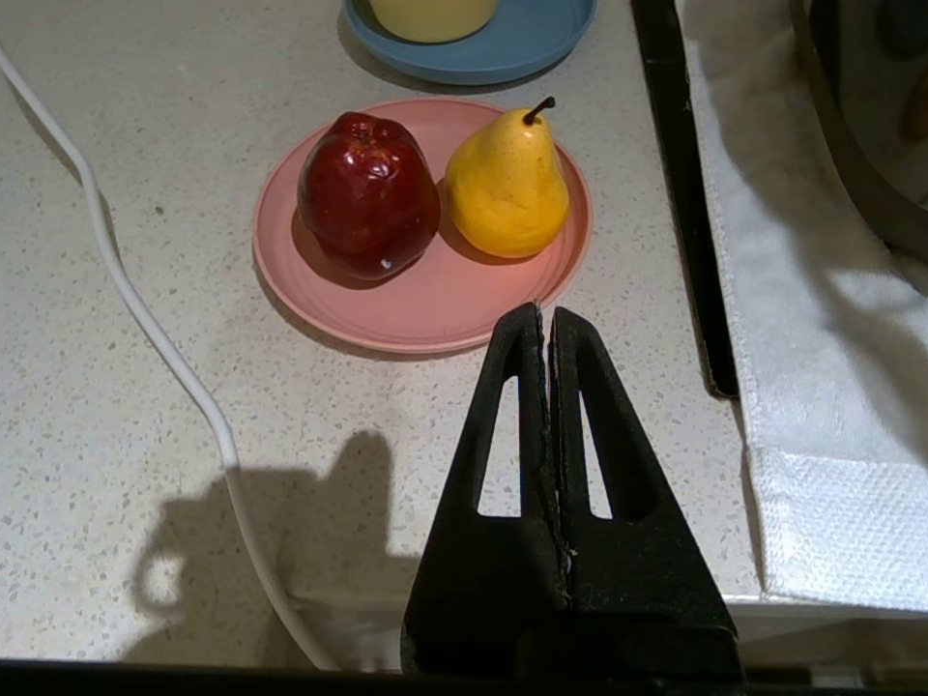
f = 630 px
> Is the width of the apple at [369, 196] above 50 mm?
yes
